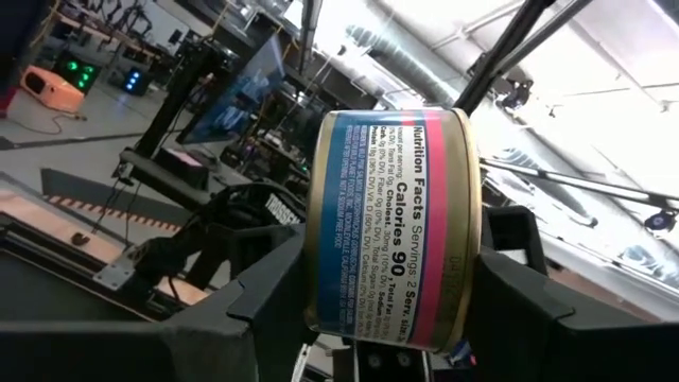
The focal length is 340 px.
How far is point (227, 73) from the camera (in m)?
1.031
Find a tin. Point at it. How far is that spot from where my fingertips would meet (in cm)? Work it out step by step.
Where the fingertips would meet: at (374, 255), depth ≈ 11.0 cm
Tin: at (393, 242), depth ≈ 9.2 cm
Ahead = object depth - fingertip depth = 9.2 - 11.0 = -1.8 cm
Right of the fingertips ≈ 0.3 cm
Down from the fingertips ≈ -0.6 cm
Distance = √(ahead² + right² + down²) = √((-1.8)² + 0.3² + (-0.6)²) = 1.9 cm
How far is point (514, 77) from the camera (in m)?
3.337
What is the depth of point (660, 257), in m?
4.071
